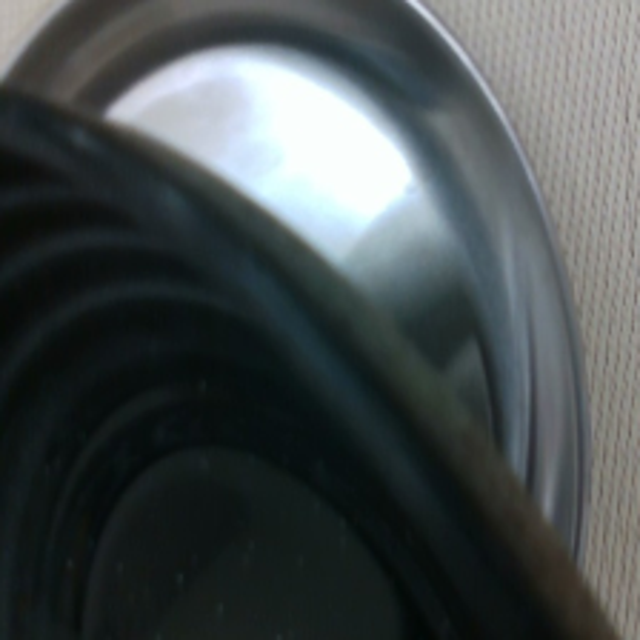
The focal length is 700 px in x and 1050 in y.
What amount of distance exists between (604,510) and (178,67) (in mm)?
132

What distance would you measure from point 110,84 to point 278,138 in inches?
1.77

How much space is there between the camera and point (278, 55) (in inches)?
7.09

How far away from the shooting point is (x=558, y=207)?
0.578 feet

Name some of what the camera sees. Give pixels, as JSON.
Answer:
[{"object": "ribbed black bowl", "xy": [184, 472]}, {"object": "shiny plate", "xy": [430, 272]}]

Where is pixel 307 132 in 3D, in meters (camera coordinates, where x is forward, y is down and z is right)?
(0.181, -0.032, -0.006)

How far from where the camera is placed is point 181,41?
0.182 meters

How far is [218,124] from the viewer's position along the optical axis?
0.183m

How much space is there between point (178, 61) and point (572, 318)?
10.9cm

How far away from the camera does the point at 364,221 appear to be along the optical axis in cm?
18.0

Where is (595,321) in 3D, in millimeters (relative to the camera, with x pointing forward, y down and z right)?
(176, 0, 66)

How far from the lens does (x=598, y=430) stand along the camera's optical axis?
6.97 inches

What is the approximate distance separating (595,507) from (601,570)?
0.011 m

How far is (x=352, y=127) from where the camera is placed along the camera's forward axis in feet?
0.588

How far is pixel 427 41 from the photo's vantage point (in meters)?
0.172
